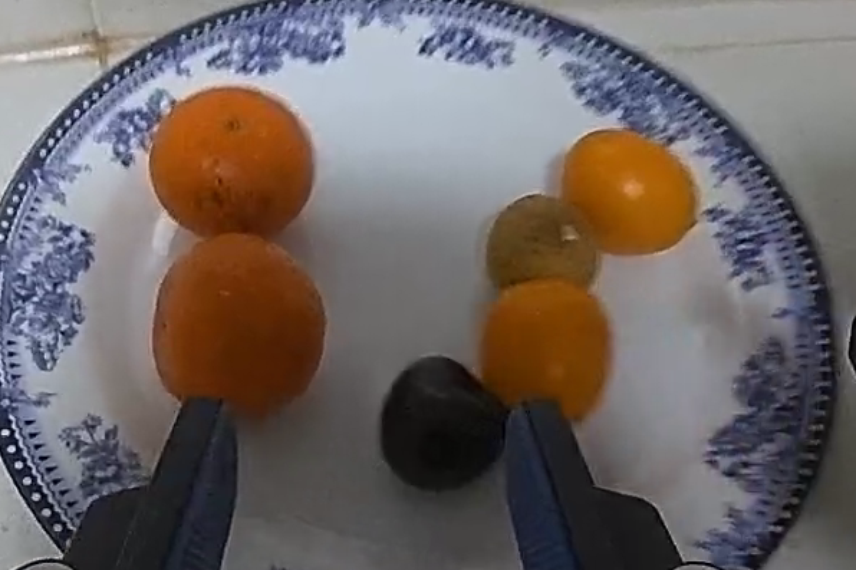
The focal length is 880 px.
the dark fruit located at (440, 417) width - 26 millimetres.
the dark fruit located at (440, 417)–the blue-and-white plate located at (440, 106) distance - 115 millimetres.
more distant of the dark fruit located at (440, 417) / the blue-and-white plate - The blue-and-white plate.
